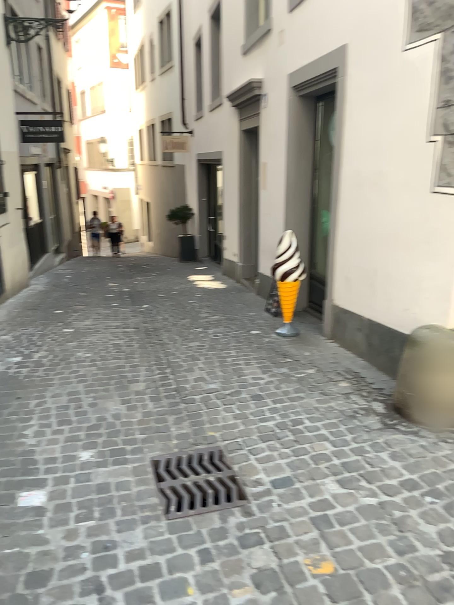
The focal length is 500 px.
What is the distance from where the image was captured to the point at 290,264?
4.68 m

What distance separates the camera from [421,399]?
8.64ft

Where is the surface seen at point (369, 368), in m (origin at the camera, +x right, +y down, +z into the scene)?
(1.00, 0.48, 3.56)

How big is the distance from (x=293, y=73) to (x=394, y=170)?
2.23 m

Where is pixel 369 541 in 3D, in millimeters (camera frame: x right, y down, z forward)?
(528, 902, 1889)

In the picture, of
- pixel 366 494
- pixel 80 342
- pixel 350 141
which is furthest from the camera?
pixel 80 342

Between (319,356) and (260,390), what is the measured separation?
0.79 meters

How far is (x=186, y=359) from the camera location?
400 centimetres

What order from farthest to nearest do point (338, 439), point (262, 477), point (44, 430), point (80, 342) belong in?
point (80, 342) > point (44, 430) > point (338, 439) > point (262, 477)

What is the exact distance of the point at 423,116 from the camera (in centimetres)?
285

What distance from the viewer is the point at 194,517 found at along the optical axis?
210 centimetres

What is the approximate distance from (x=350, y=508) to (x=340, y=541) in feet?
0.69

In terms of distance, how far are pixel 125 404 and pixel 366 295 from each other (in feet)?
6.07

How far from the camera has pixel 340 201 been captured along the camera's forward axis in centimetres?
402

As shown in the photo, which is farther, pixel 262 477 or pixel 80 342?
pixel 80 342

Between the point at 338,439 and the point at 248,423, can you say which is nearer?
the point at 338,439

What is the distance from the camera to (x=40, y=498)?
2.22m

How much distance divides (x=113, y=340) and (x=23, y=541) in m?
2.69

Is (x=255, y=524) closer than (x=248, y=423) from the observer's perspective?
Yes

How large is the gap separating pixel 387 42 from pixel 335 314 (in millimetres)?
2067

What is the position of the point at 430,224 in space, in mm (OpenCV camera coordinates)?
(1150, -433, 2863)

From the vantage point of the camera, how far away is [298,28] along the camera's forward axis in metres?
4.80

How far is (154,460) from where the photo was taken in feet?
8.32
